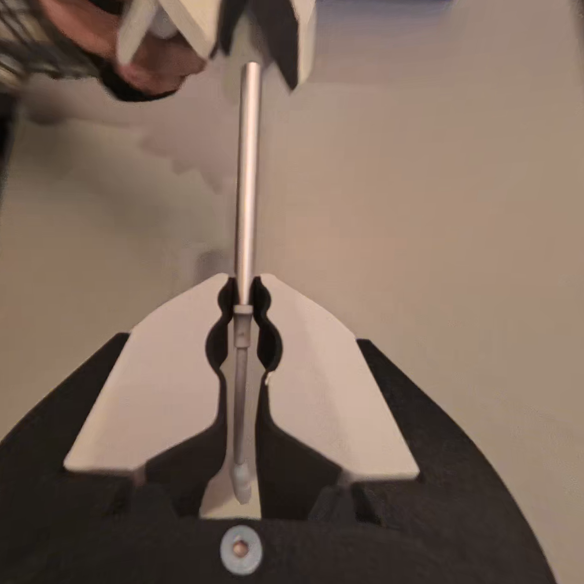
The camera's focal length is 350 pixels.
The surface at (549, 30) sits 43.3 cm from the camera.
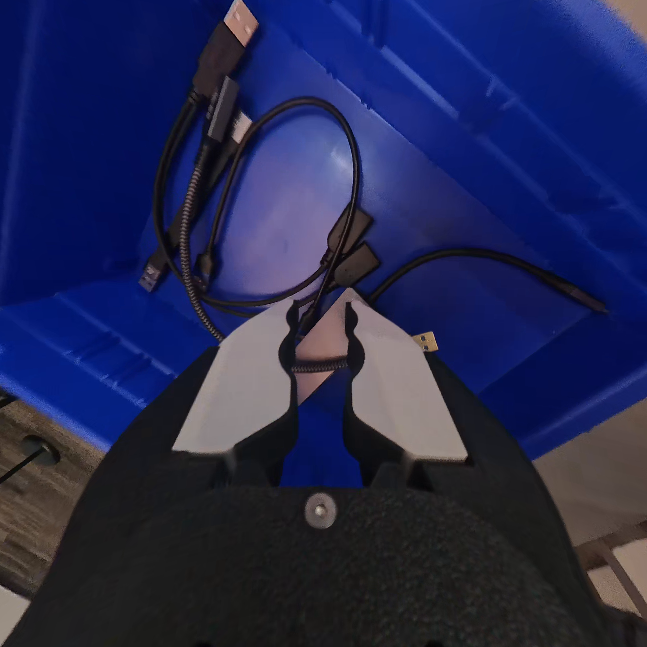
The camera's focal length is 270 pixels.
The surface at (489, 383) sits 19.2 cm from the camera.
